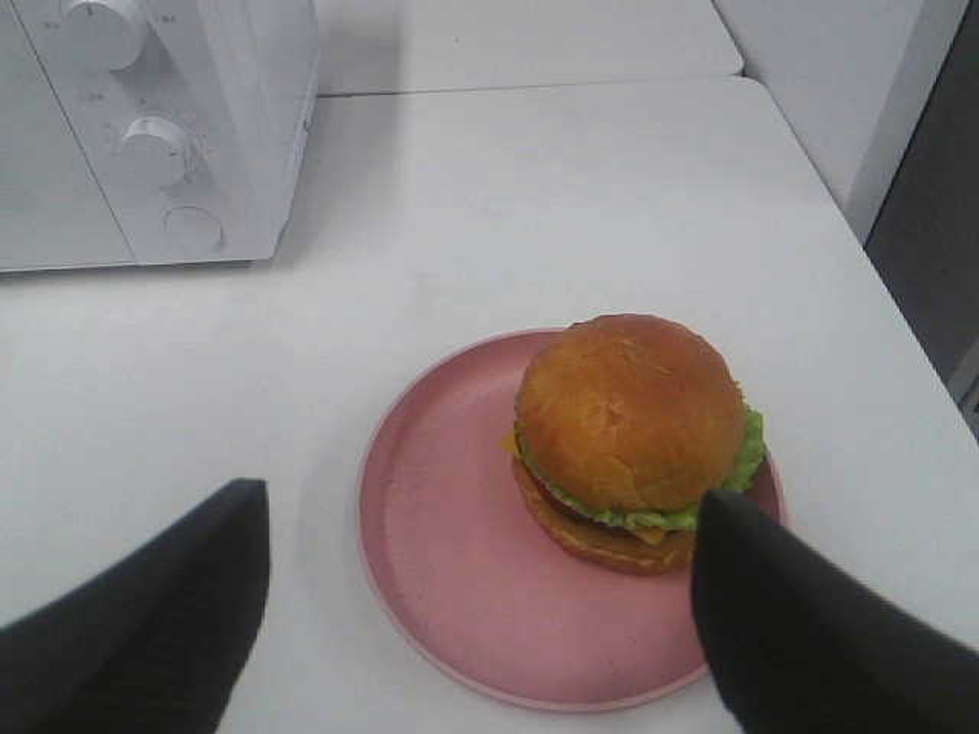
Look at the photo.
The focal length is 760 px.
1. How far left or right should I steer the arm to line up with the burger located at (632, 438), in centimeters? No need to be exact.
Right 6 cm.
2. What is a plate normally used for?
Serving food
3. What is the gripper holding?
The gripper isn't holding anything.
4. How far is the burger located at (632, 438) in front of your fingers, counting only the direction they point, in centimeters? No need to be exact.
Roughly 17 cm.
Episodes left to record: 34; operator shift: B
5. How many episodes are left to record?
There are 34 episodes left to record.
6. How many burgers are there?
There is one burger.
7. How far apart sideways are the gripper tips and the round pink plate located at (435, 560), and in what direction, in centimeters? No need to be exact.
Left 2 cm.
